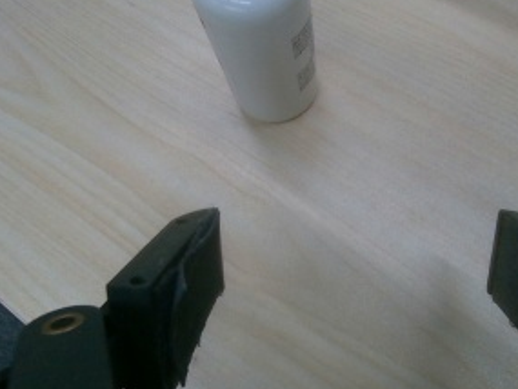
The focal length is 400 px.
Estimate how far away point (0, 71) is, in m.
0.16
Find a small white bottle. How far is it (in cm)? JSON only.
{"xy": [257, 19], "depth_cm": 9.7}
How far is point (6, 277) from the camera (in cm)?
13.0
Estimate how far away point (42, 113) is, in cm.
14.9
